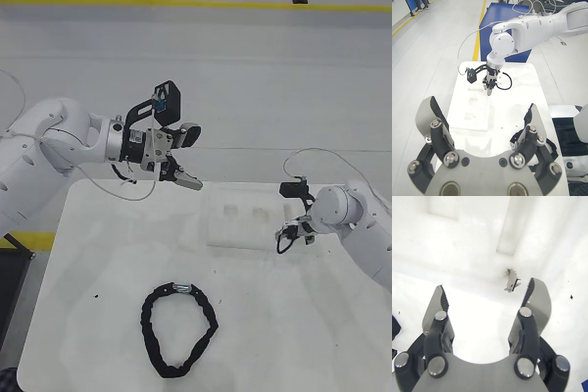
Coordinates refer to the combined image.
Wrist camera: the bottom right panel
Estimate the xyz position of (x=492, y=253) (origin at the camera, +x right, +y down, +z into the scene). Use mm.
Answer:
(3, -49, 140)

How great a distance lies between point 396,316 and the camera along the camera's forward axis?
287 millimetres

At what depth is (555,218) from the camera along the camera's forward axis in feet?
0.365

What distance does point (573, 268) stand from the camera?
0.166m

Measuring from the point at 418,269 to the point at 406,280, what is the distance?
0.073 meters

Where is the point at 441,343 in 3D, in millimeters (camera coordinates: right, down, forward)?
(-30, 30, 73)

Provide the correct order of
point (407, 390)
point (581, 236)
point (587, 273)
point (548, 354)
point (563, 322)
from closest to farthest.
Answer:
point (407, 390) < point (548, 354) < point (581, 236) < point (587, 273) < point (563, 322)

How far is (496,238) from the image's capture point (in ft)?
0.426

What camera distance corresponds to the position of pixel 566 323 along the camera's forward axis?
0.228 metres

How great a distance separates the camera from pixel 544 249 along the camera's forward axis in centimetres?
13.0

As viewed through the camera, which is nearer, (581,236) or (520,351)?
(520,351)

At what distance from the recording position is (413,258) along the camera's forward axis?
156 millimetres

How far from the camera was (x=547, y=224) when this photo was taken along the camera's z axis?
11.6cm

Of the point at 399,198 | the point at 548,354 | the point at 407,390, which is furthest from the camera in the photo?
the point at 399,198

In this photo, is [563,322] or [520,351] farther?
[563,322]

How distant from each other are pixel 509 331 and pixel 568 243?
198 mm

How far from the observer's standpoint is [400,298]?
9.76 inches

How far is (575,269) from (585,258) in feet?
0.061

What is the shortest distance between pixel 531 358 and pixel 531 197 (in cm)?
13.4

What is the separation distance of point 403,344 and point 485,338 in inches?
11.04

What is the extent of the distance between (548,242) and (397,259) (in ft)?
0.679

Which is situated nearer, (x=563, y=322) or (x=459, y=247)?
(x=459, y=247)

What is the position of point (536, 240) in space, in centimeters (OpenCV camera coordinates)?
(5.1, -5.9, 12.5)
